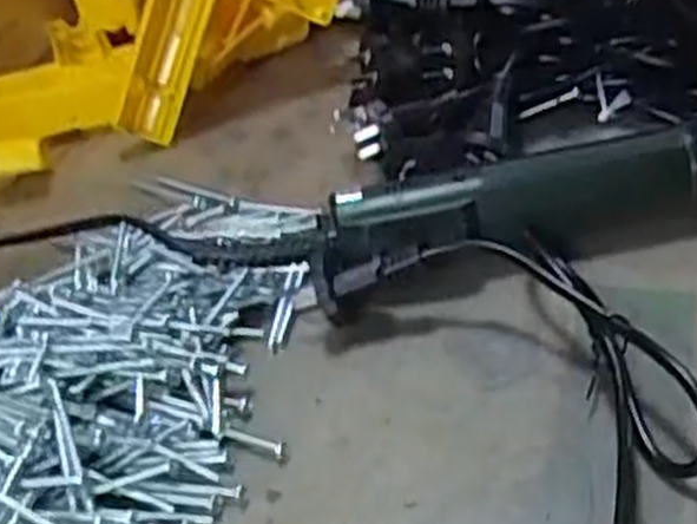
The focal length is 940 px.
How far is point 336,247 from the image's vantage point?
1.421ft

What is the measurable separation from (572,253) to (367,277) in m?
0.10

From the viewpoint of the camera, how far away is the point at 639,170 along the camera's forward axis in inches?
17.08

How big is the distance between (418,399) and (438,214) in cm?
8.8

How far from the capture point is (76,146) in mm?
597

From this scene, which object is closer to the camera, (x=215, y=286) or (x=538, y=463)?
(x=538, y=463)

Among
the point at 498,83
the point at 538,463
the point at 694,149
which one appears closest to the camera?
the point at 538,463

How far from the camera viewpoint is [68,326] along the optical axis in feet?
1.34

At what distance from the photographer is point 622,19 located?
0.51 metres

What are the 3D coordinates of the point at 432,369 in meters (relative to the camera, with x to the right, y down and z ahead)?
(0.036, 0.046, 0.395)

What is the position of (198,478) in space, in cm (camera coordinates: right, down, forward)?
(-5.5, 8.2, 36.2)

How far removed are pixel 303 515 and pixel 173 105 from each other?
1.042 feet

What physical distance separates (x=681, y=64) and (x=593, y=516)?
0.948 feet

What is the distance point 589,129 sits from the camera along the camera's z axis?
0.53 meters

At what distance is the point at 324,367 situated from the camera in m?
0.41

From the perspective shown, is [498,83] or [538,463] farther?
[498,83]

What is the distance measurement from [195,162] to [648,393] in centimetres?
32.1

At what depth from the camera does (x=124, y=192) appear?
55.7 cm

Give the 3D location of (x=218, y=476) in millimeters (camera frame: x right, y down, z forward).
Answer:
(-48, 82, 362)

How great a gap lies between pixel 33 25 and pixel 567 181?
1.392ft

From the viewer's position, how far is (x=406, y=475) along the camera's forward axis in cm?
34.8

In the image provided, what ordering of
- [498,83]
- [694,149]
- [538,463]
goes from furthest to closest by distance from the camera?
[498,83], [694,149], [538,463]
